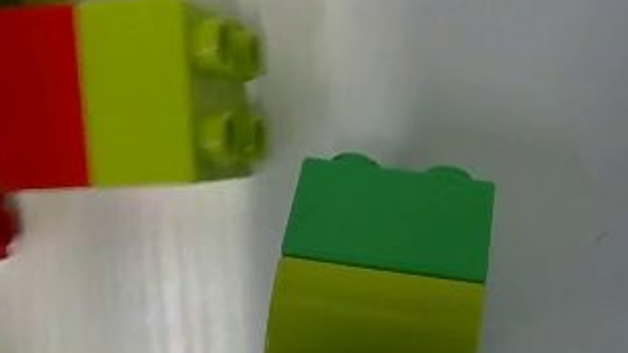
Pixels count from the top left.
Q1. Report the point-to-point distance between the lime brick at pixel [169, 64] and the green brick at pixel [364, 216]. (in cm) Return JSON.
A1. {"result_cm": 4}

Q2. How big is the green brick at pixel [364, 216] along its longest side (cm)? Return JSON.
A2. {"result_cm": 3}

